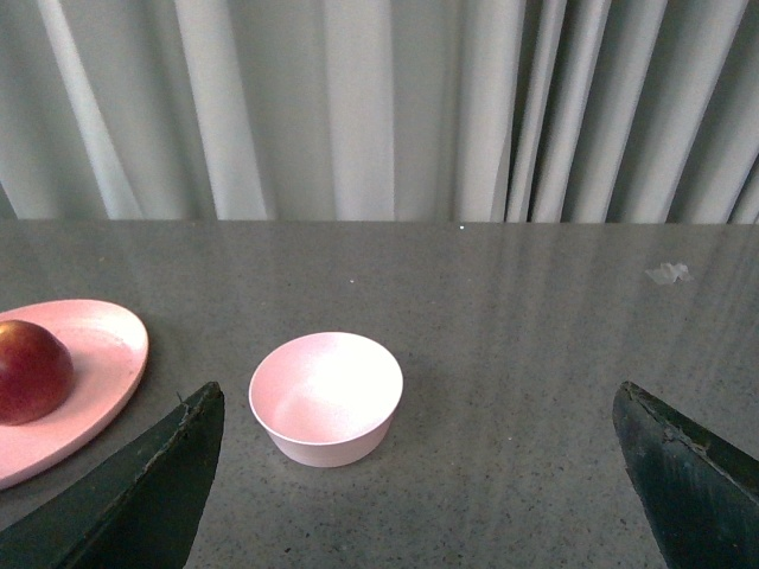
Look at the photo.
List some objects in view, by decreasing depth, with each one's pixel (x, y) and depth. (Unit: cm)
1. white curtain: [471, 110]; 62.3 cm
2. pink plate: [107, 343]; 47.3 cm
3. pink bowl: [324, 398]; 41.6 cm
4. red apple: [36, 368]; 37.7 cm

